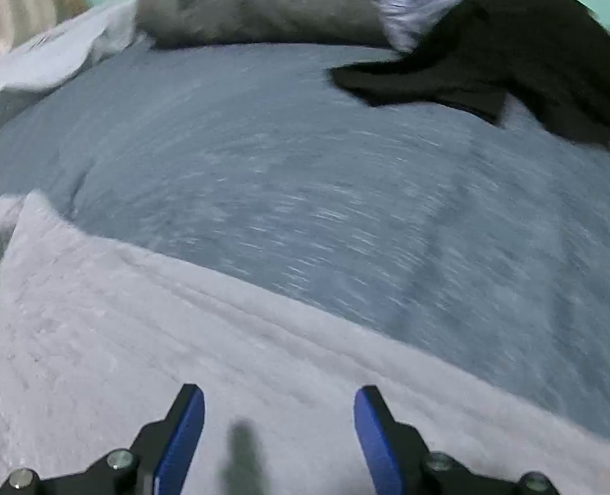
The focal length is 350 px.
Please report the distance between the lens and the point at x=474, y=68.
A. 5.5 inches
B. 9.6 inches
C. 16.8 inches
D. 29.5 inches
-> C.
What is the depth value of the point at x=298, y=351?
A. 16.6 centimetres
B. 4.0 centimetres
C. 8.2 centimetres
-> A.
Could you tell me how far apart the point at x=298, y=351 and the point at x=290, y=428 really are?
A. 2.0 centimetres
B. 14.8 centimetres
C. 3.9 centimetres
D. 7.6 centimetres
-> C.
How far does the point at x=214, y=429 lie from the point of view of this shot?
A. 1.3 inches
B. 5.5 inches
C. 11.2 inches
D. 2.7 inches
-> B.
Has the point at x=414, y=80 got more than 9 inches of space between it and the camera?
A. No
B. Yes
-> B.
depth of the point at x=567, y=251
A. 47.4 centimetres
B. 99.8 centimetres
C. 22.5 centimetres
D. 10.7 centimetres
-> C.
